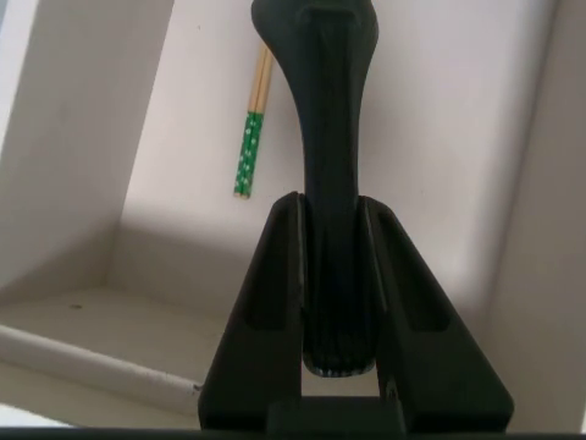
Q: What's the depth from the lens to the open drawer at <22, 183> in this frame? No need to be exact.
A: Approximately 25cm
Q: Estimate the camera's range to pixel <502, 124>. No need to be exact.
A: Approximately 34cm
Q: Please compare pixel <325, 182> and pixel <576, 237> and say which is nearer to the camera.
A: Pixel <325, 182>
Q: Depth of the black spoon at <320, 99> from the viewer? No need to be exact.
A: Approximately 13cm
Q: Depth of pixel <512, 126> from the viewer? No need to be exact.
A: Approximately 33cm
